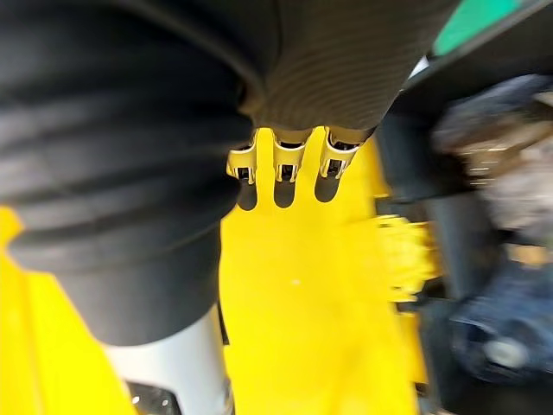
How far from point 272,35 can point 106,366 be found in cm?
23.5

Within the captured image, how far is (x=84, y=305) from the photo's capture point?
0.200 ft

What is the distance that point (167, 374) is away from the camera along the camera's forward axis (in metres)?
0.071

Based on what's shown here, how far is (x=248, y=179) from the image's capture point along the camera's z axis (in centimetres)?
14.7

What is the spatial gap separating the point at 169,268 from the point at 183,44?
4.5 centimetres

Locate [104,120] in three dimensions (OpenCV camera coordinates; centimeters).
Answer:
(-2.7, -1.6, 4.3)

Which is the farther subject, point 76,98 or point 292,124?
point 292,124

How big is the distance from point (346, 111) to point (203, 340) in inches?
3.06

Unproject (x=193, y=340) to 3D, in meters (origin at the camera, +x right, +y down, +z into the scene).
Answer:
(-0.021, 0.033, 0.072)

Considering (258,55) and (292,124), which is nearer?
(258,55)

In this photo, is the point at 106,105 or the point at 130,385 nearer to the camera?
the point at 106,105

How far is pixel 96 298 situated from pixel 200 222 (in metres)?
0.029

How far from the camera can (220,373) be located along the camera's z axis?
0.085 meters

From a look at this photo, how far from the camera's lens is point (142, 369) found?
69 millimetres

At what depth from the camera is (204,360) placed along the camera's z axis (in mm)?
77

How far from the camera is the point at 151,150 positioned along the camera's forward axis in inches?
1.91

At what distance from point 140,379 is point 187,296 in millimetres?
27

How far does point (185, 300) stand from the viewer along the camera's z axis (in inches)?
2.63

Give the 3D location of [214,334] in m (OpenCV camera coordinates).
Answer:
(-0.016, 0.035, 0.079)

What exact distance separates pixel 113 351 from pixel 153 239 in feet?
0.120

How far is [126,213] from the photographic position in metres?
0.051
